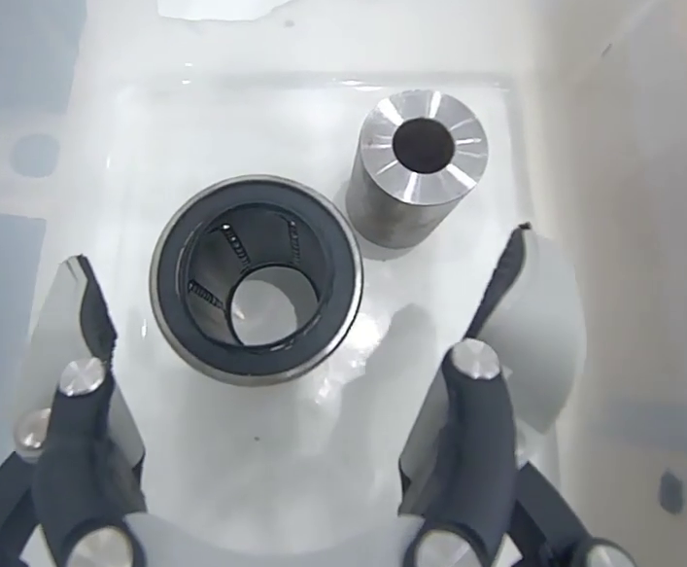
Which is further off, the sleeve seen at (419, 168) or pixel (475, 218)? pixel (475, 218)
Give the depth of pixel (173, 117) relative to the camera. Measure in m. 0.186m
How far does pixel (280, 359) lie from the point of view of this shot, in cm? 10.6cm
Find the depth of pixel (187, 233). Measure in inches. 4.4in
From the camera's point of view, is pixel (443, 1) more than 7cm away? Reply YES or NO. YES
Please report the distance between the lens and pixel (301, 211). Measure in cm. 11.2cm
